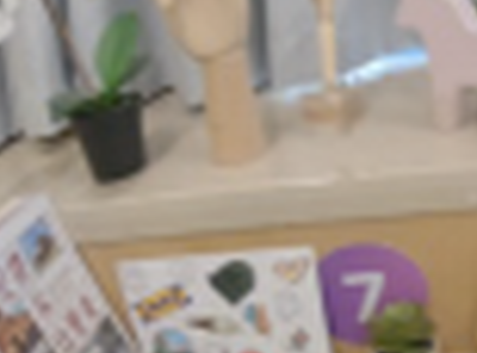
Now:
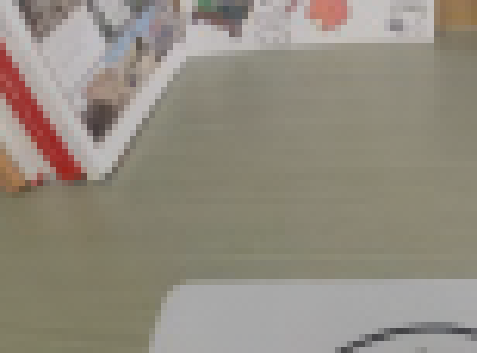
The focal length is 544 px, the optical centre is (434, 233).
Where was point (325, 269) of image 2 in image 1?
out of view
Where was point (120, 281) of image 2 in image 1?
out of view
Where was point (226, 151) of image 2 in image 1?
out of view
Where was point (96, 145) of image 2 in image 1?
out of view
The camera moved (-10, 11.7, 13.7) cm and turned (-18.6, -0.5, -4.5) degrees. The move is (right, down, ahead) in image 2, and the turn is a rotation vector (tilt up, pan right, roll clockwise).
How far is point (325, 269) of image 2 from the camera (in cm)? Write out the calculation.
Match in image 1: out of view, so can't triangulate
Depth ≈ 25.8 cm
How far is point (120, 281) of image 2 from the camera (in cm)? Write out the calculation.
Match in image 1: out of view, so can't triangulate
Depth ≈ 25.2 cm
